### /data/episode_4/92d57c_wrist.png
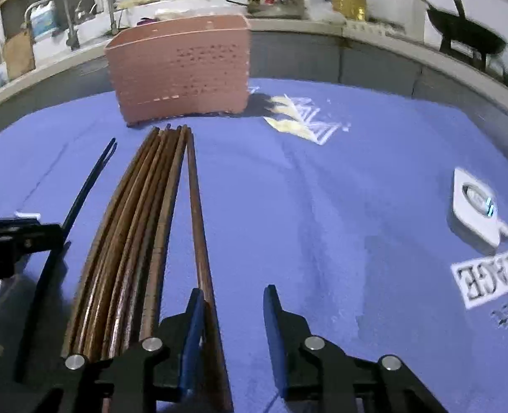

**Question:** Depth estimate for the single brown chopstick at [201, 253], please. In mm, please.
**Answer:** About 146 millimeters.

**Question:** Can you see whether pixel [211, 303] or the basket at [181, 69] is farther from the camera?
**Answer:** The basket at [181, 69].

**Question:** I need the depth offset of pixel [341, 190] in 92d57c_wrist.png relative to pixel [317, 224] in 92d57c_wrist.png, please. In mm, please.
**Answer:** About 25 millimeters.

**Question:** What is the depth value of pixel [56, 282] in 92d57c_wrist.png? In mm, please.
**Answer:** About 128 millimeters.

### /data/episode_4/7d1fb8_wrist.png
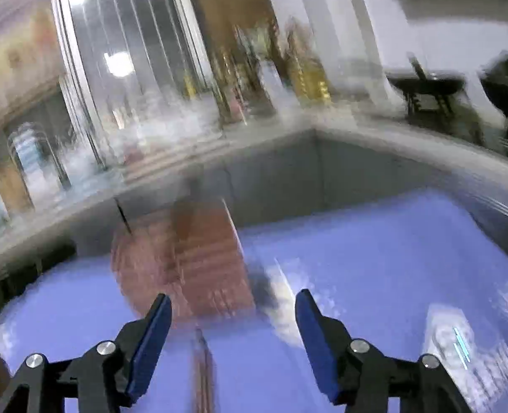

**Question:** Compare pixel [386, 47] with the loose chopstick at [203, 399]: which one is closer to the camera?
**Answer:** The loose chopstick at [203, 399].

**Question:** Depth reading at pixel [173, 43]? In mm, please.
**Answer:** About 1253 millimeters.

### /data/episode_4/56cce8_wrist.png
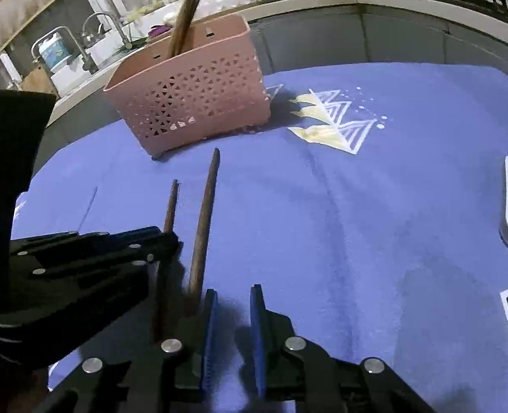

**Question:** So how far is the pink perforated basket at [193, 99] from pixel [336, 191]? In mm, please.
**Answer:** About 165 millimeters.

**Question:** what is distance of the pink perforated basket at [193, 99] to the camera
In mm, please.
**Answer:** About 239 millimeters.

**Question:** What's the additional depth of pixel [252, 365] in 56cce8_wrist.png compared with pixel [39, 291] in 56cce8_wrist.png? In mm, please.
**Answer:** About 47 millimeters.

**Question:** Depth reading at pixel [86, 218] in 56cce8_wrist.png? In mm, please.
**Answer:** About 250 millimeters.

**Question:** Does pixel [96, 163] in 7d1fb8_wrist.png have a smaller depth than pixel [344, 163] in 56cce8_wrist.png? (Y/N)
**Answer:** N.

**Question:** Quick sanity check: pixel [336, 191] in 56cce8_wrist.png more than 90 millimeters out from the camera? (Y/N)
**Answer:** Y.

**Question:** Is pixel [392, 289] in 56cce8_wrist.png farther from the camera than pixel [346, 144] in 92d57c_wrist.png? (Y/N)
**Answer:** N.

